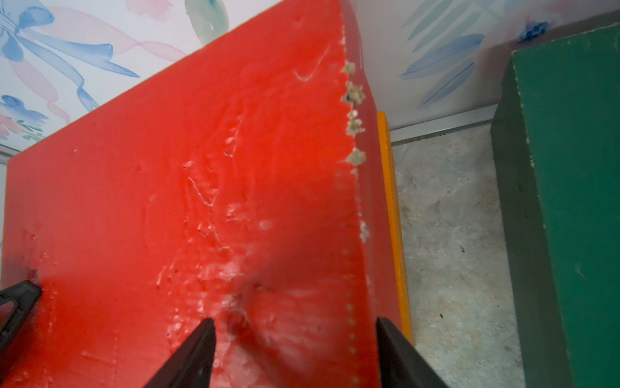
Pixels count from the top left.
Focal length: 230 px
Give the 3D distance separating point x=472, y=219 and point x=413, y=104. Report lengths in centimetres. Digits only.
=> 17.4
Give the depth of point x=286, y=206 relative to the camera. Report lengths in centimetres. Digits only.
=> 9.6
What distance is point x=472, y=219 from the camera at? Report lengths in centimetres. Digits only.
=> 31.1
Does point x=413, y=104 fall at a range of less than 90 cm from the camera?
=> yes
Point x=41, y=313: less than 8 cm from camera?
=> no
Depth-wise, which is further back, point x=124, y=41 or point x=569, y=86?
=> point x=124, y=41
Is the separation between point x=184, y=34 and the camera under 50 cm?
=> yes
